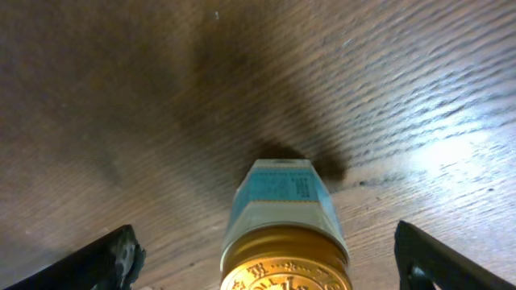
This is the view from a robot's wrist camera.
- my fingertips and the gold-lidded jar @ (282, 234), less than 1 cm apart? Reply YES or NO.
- NO.
